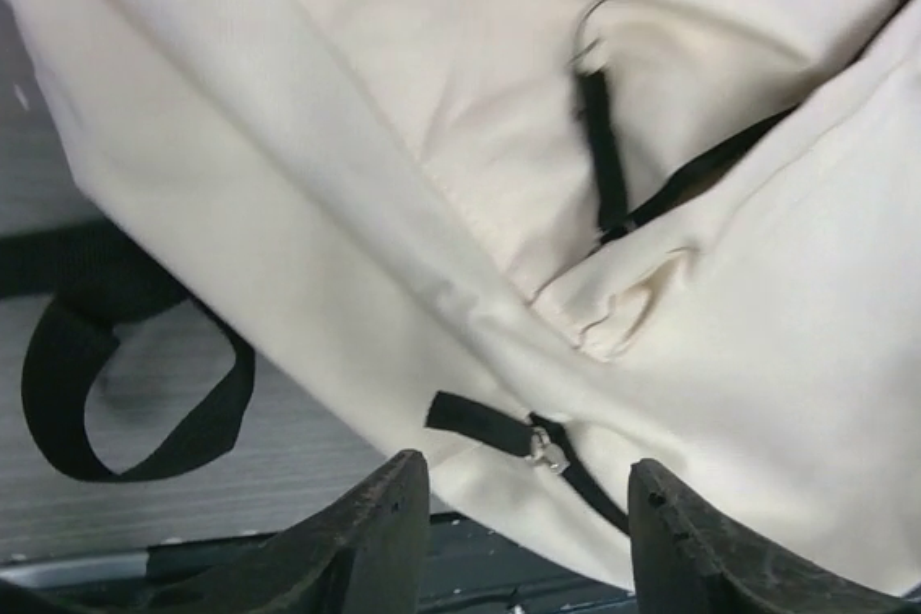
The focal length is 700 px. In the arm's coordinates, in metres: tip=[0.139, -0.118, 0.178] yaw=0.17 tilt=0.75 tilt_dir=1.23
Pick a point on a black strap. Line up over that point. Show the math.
Black strap: at (80, 262)
Going straight down, the gripper lands at: (424, 393)
Error right in the picture ≈ -0.099 m
Error up in the picture ≈ 0.038 m
Picture right, in the arm's axes = (cos(yaw), sin(yaw)) = (cos(0.17), sin(0.17)) = (0.986, 0.169)
Picture up, in the arm's axes = (-sin(yaw), cos(yaw)) = (-0.169, 0.986)
Move = error right × picture right + error up × picture up = -0.099 × (0.986, 0.169) + 0.038 × (-0.169, 0.986) = (-0.104, 0.021) m
Target = tip + move = (0.139, -0.118) + (-0.104, 0.021) = (0.035, -0.097) m
Length of the move = √((-0.104)² + 0.021²) = 0.106 m
Lined up before moving (within 0.02 m)? 0.106 ≥ 0.02, so no
